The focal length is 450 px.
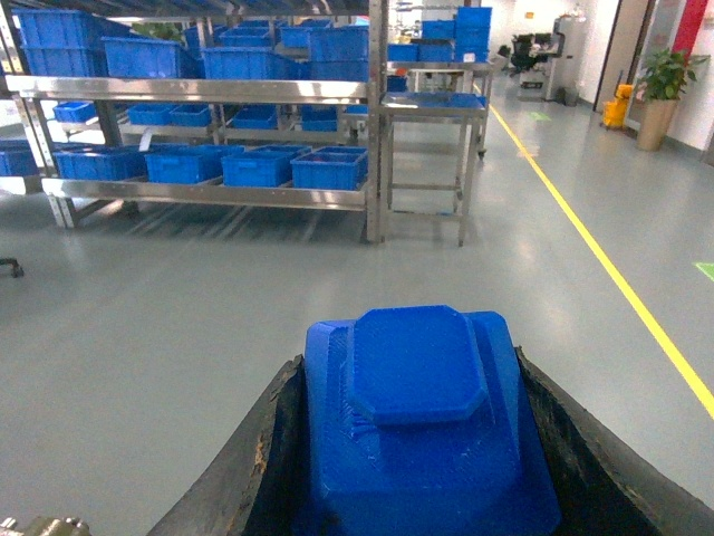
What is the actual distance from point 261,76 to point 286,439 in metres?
2.35

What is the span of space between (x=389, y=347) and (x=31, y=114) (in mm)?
3056

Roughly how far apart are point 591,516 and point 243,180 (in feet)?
8.21

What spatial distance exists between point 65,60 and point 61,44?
7.2cm

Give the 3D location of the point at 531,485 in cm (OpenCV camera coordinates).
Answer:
(2.6, 3.3, 7.2)

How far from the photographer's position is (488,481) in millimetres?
70

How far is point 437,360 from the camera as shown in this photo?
77mm

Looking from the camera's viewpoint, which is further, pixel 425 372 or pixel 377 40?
pixel 377 40

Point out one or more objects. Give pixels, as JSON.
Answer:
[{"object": "shelf", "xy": [213, 193]}]

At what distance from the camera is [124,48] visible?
6.813 ft

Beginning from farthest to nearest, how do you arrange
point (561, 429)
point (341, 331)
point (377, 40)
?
1. point (377, 40)
2. point (341, 331)
3. point (561, 429)

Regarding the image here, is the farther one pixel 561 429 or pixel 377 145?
pixel 377 145

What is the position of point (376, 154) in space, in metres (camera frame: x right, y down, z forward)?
(0.044, -0.641, 2.334)

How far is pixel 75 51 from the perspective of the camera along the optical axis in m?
2.18

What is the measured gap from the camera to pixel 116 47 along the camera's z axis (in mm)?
2071

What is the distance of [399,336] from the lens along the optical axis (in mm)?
81

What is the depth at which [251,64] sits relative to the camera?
6.981 ft

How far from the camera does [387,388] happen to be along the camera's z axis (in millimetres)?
73
